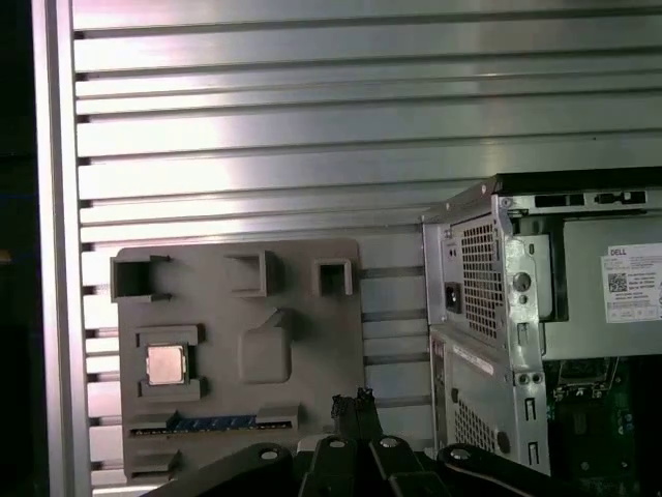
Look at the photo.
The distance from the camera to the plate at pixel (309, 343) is 369 mm.
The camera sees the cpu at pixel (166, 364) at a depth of 351 mm.
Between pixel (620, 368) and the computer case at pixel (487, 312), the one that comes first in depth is the computer case at pixel (487, 312).
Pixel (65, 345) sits 372 mm from the camera.
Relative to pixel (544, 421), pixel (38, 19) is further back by 175 mm.
